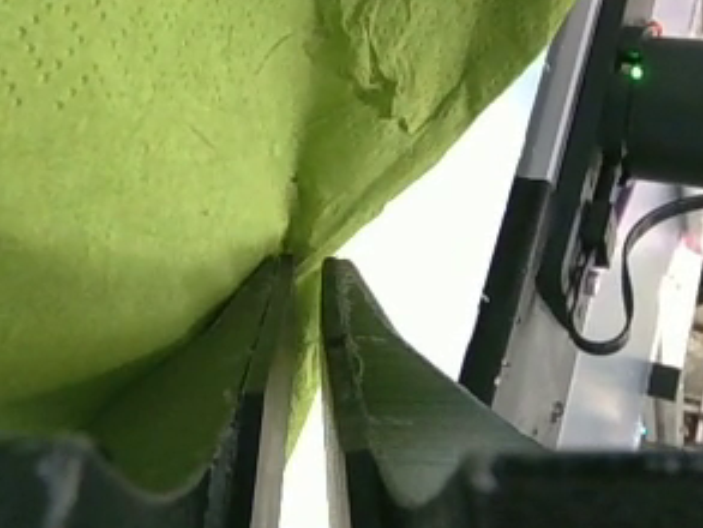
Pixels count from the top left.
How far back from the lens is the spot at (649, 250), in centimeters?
Approximately 67 cm.
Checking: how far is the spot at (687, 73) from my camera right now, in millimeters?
Approximately 379 mm.
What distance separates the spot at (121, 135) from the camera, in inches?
Approximately 4 in.
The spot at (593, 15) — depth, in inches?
Approximately 15 in.
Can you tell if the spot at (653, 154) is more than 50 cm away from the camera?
No.
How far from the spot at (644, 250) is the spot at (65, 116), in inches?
Approximately 24 in.
